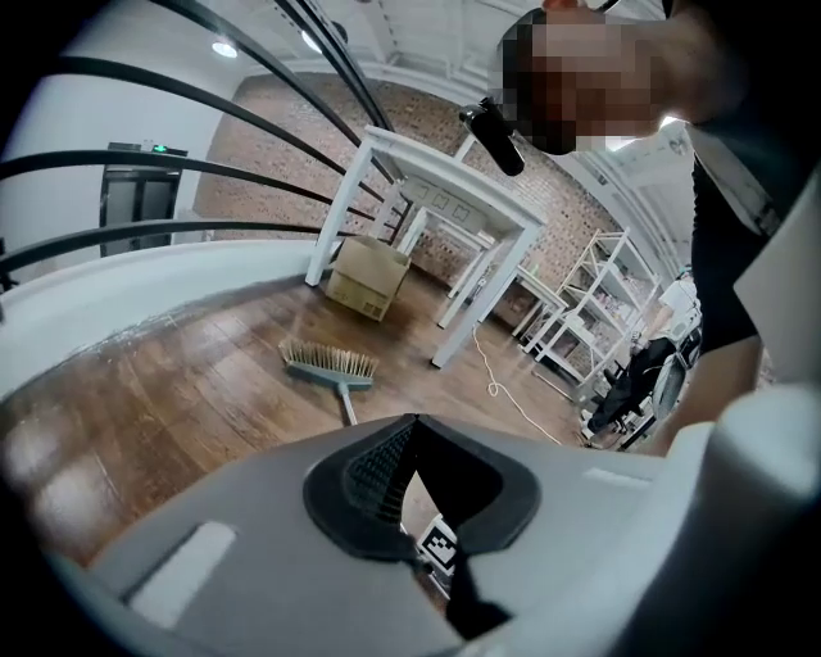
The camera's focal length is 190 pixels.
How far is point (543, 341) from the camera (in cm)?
188.8
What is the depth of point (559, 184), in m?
1.468
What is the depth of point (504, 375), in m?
1.044
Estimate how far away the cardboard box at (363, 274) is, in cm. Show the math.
Physical size: about 26.8 cm
Edges: (335, 260), (397, 291)
Size in pixels = sqrt((397 - 335)^2 + (291 - 260)^2) = 69 px
Distance = focal length * physical size / size in pixels = 190 * 26.8 / 69 = 73.8 cm
